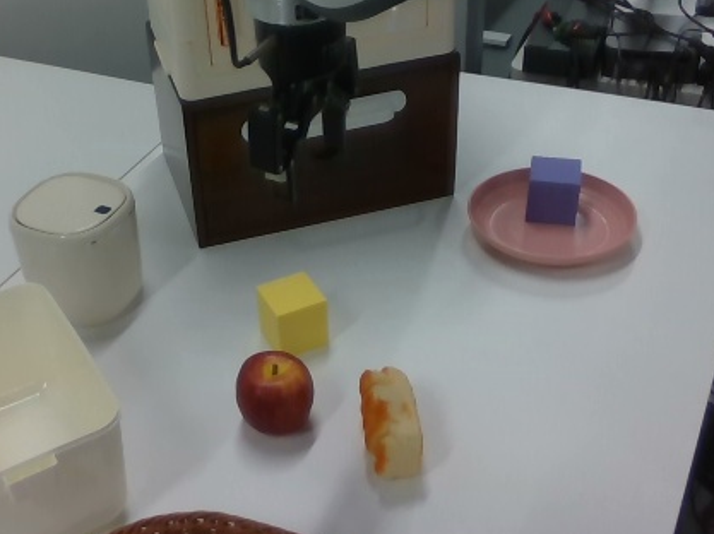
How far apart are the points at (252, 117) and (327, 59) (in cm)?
7.6
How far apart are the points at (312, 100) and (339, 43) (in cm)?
5.4
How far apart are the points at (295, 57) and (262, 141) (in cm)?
7.3
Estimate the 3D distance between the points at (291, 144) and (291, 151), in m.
0.006
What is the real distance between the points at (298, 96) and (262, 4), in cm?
9.2
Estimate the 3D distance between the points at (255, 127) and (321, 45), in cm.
8.5
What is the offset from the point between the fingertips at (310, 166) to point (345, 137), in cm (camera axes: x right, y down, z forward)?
3.3, -2.7, 1.9
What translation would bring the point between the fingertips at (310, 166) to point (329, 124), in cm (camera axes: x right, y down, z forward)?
1.9, -3.9, 1.8
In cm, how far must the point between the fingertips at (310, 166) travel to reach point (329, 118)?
5.0
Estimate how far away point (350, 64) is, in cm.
92.6
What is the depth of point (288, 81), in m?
0.847
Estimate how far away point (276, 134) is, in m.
0.844
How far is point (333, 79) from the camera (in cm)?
88.8
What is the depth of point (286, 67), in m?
0.840
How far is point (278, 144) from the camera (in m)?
0.851
